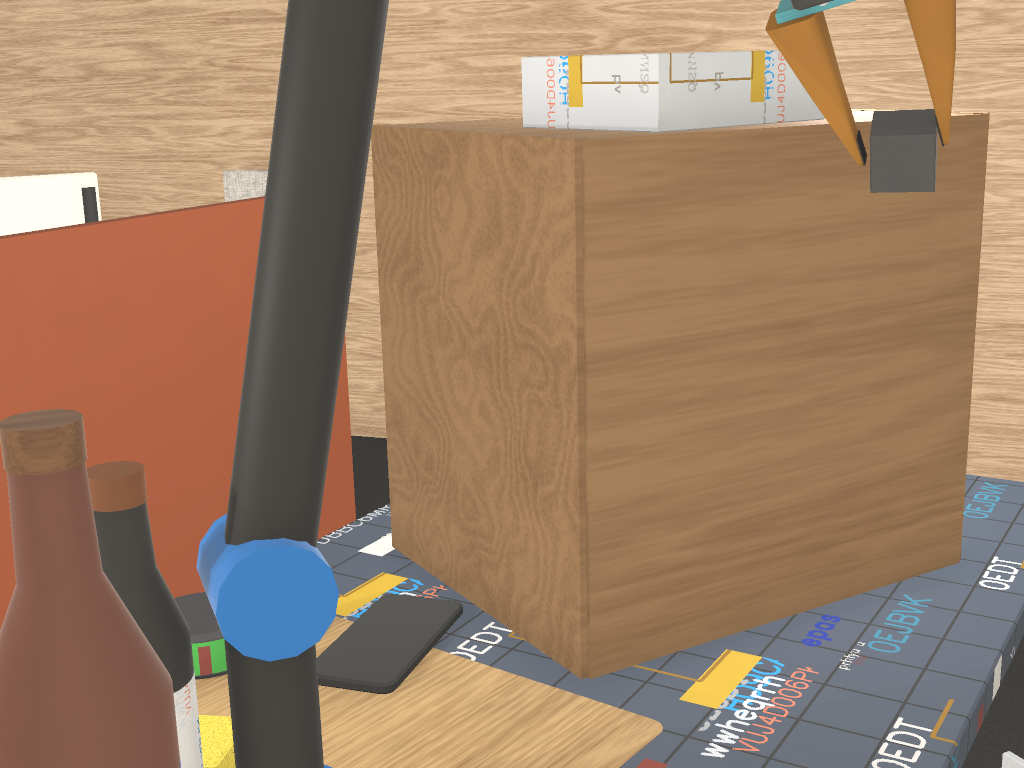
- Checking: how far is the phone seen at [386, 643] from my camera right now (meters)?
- The depth at the phone seen at [386, 643] is 0.951 metres.
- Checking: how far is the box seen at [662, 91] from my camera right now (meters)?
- The depth at the box seen at [662, 91] is 0.862 metres.
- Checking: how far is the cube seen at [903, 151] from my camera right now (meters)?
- The depth at the cube seen at [903, 151] is 0.746 metres.
